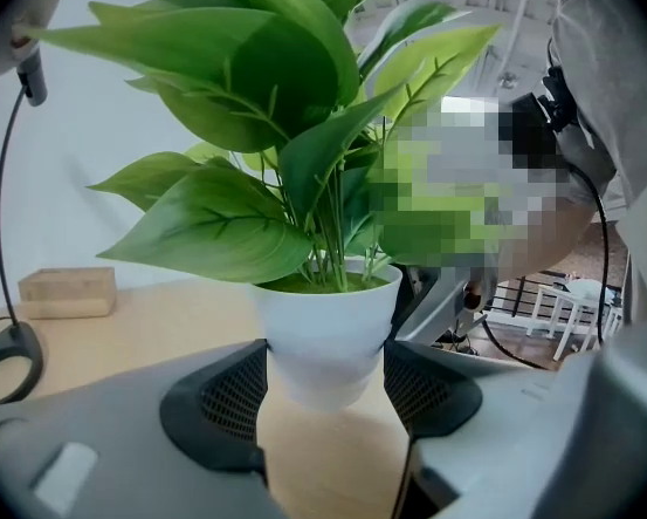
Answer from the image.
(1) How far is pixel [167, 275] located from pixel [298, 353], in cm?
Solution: ~61.2 cm
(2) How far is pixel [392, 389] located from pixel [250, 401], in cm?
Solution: ~7.0 cm
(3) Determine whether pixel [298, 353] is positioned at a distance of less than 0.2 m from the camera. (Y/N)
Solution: Y
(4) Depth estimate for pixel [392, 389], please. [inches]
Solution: Somewhere near 3.0 in.
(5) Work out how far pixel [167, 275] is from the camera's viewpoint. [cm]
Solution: It's 45.4 cm away.
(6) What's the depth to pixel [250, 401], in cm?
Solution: That's 6.7 cm.
